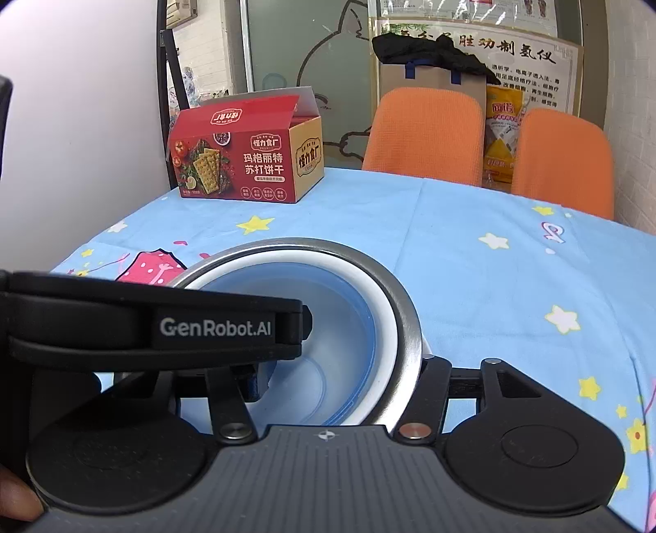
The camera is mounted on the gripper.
> Which one is less deep in the scene, point (97, 229) or point (83, 292)?
point (83, 292)
> Which one is less deep in the scene, point (502, 84) or point (417, 119)?
point (417, 119)
> Which one is less deep in the scene, point (518, 106) or point (132, 190)?
point (132, 190)
> Taking depth into account, what's the distance between point (417, 119) and point (502, 84)? Use inches. Just the number.
23.1
